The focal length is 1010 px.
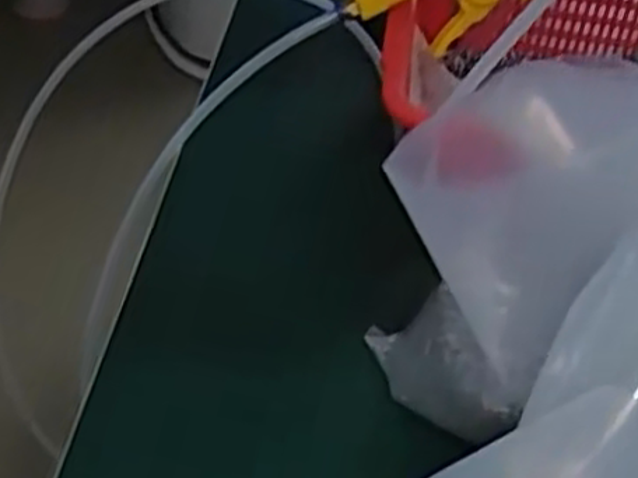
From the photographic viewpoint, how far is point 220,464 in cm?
82.0

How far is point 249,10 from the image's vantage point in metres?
0.893

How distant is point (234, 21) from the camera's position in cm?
92.5

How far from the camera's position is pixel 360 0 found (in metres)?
0.697

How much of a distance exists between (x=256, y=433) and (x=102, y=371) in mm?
134

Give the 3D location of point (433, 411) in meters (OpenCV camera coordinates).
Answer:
(0.061, 0.092, 0.533)

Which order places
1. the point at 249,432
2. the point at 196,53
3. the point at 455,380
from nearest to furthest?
the point at 455,380
the point at 249,432
the point at 196,53

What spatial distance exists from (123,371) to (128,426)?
5.3 centimetres

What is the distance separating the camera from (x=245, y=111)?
72.0cm

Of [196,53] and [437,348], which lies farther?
[196,53]

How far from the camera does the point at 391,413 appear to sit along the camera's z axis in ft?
2.523

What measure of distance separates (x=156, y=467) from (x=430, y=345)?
387 millimetres

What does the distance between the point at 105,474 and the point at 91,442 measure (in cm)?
3.0

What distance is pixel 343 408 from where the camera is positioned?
30.76 inches

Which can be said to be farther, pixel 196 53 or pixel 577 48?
pixel 196 53

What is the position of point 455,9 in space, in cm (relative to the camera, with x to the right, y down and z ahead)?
(9.5, -16.0, 71.1)

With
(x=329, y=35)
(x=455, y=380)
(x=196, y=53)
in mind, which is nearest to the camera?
(x=455, y=380)

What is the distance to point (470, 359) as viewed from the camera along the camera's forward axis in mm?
499

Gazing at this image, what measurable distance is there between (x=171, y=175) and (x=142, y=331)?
139 millimetres

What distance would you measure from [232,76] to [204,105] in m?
0.027

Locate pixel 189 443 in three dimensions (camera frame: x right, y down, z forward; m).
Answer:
(-0.107, 0.169, 0.822)

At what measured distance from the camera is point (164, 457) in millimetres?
827
